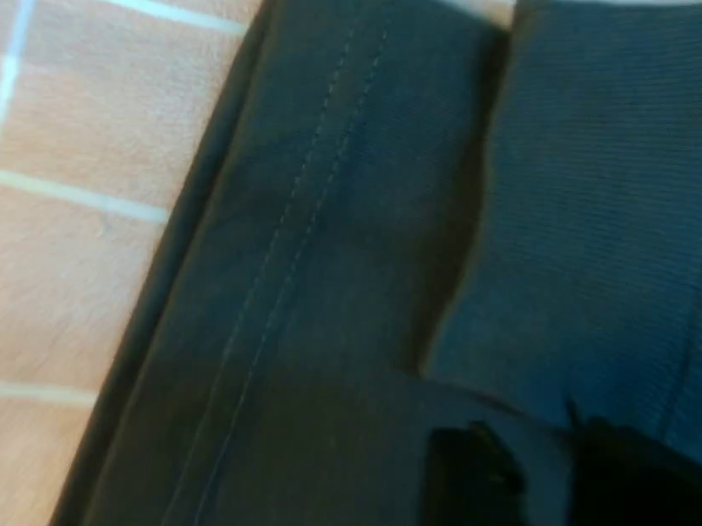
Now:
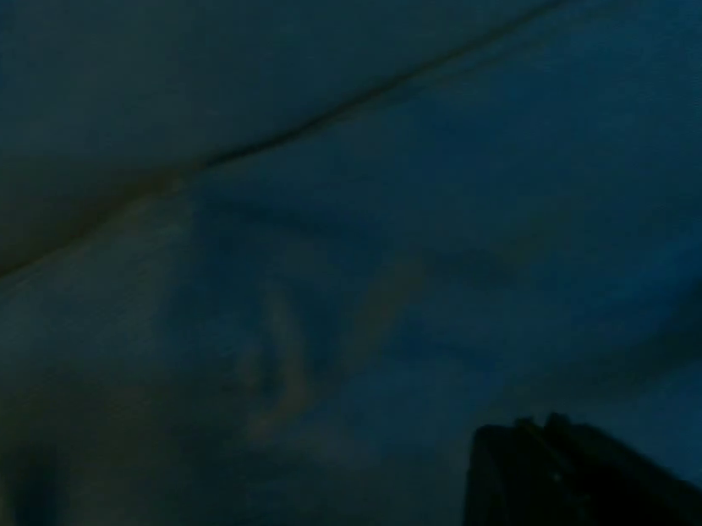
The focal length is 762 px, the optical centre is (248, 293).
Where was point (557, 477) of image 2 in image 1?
on the gripper
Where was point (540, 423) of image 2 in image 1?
on the gripper
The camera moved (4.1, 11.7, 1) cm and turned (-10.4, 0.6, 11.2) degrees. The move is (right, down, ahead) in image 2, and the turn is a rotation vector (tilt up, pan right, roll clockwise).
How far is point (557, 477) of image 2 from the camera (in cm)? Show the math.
Same point in image 1: it moves with the camera, so can't triangulate
Depth: about 9.9 cm
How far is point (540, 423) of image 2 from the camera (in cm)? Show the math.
Same point in image 1: it moves with the camera, so can't triangulate
Depth: about 21.1 cm
